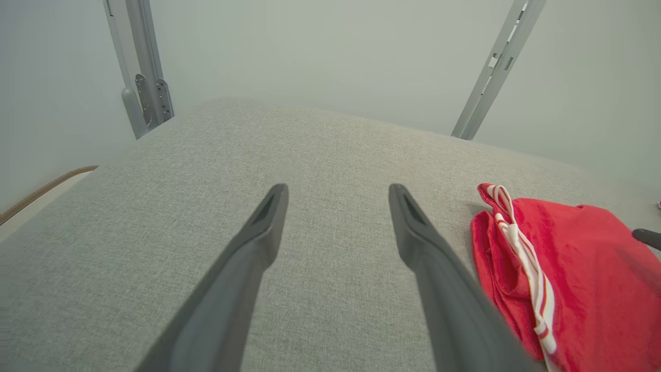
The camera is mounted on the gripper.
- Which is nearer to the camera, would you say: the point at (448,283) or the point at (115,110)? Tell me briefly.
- Pretty sure it's the point at (448,283).
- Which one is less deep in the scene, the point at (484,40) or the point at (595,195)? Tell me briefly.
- The point at (595,195) is in front.
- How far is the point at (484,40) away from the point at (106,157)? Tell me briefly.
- They're about 1.05 meters apart.
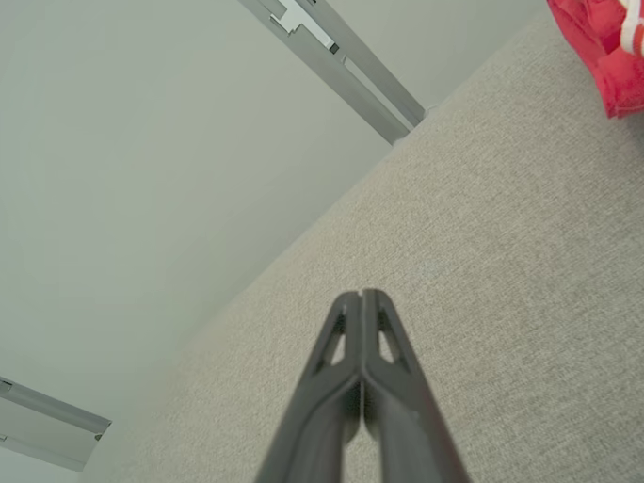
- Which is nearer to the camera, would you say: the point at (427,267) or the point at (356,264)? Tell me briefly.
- Pretty sure it's the point at (427,267).
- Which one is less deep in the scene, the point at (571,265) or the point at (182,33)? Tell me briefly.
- The point at (571,265) is in front.
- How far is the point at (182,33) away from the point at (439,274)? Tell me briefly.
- They're about 0.58 meters apart.
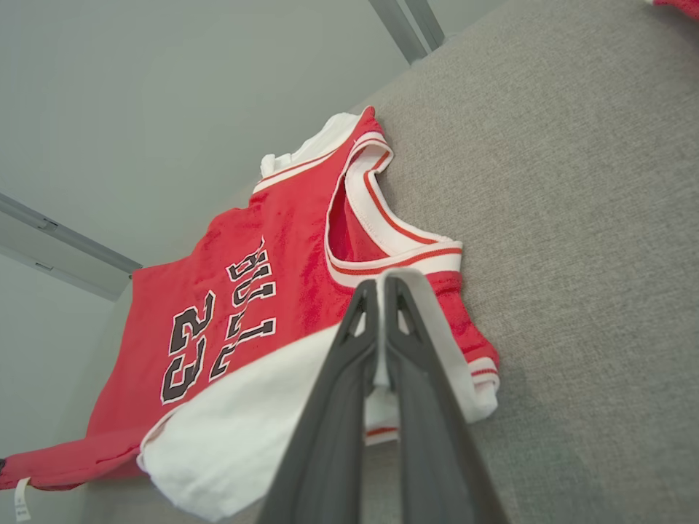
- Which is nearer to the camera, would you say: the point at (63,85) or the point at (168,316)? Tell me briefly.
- Pretty sure it's the point at (168,316).
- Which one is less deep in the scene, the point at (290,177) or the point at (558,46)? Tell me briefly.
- The point at (558,46) is in front.
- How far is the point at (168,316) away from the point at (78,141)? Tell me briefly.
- They're about 0.65 meters apart.
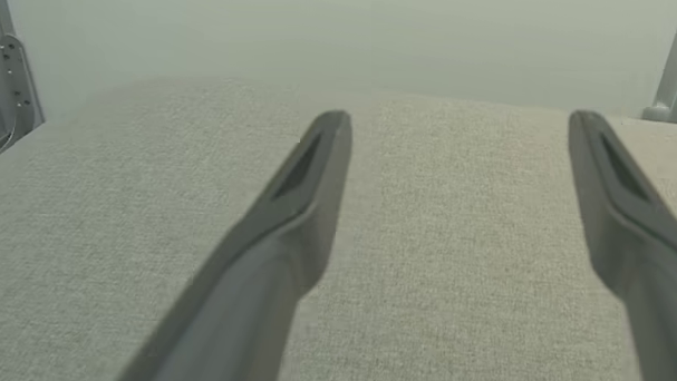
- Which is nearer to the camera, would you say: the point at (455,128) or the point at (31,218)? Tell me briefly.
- Pretty sure it's the point at (31,218).
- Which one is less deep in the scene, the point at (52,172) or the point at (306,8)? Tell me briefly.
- The point at (52,172) is in front.
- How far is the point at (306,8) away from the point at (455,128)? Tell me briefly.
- They're about 0.41 meters apart.
